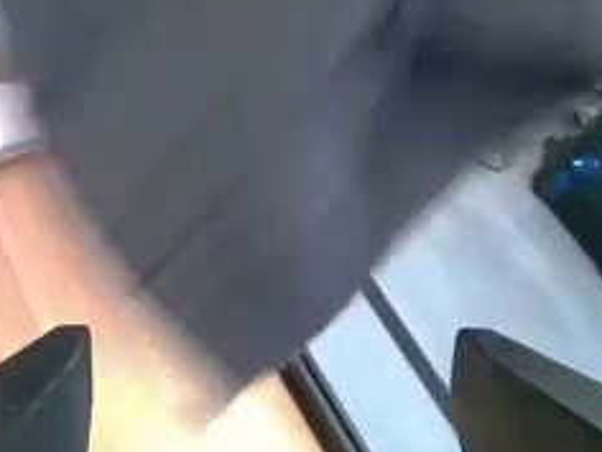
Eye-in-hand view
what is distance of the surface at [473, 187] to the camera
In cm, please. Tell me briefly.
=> From the lens, the surface at [473, 187] is about 297.7 cm away.
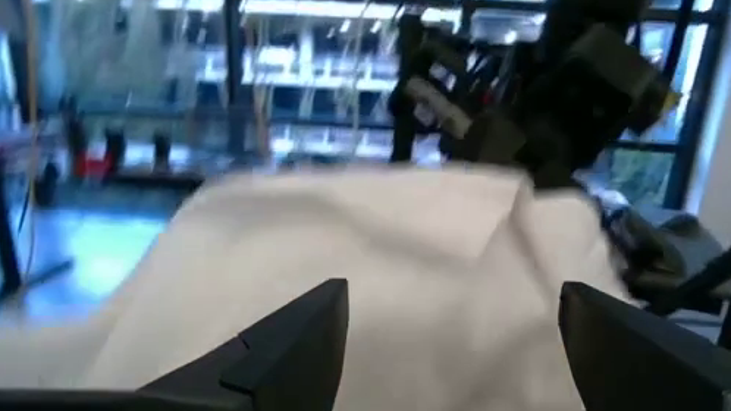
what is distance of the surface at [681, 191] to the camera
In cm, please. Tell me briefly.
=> From the lens, the surface at [681, 191] is about 265.5 cm away.
